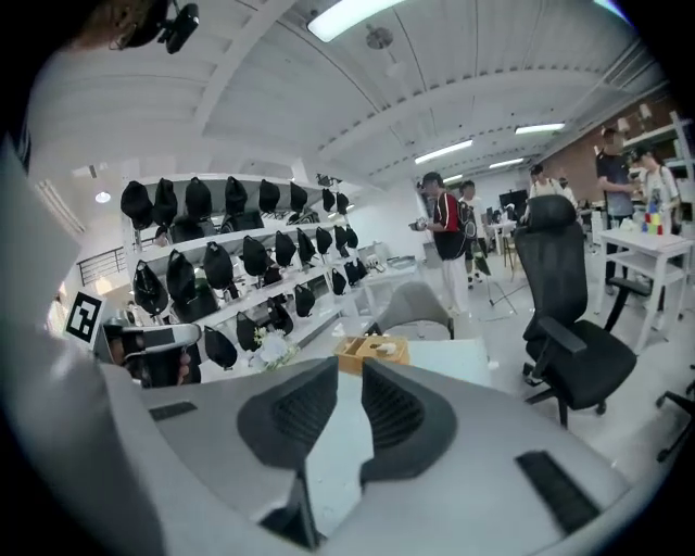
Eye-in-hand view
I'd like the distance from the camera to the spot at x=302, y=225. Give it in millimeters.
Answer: 1372 millimeters.
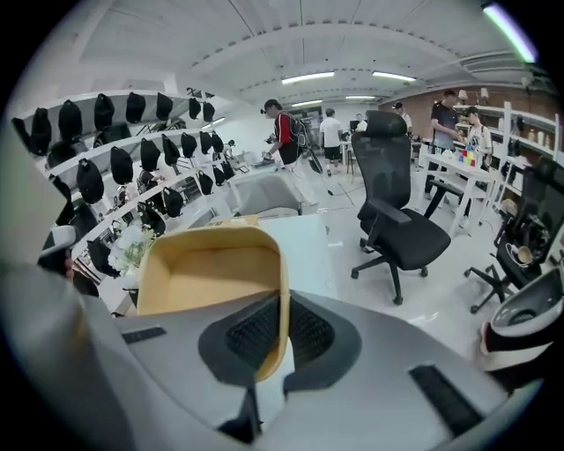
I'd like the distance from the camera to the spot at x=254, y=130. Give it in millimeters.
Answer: 4524 millimeters.
